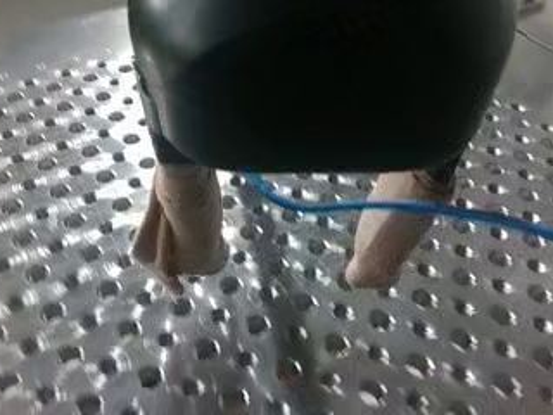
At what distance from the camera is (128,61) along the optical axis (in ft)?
0.98

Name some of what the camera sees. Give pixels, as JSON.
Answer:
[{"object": "blue cable", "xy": [496, 220]}]

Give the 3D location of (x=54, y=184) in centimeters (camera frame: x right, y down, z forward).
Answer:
(-9.6, -1.0, 22.6)

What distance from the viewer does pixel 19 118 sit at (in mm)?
259

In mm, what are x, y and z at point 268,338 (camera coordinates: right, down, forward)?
(-3, 45, 179)

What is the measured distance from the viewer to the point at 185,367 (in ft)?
0.56

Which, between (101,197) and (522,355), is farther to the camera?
(101,197)

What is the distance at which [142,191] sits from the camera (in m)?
0.23

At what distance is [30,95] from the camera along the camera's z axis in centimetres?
27.0

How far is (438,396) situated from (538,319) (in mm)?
53

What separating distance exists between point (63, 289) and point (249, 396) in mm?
79

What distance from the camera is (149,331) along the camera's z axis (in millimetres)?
178

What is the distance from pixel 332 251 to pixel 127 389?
0.09m

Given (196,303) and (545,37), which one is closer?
(196,303)

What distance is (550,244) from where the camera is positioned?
0.716ft

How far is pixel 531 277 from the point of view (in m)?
0.20

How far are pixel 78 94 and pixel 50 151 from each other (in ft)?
0.17

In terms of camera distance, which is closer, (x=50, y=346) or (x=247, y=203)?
(x=50, y=346)
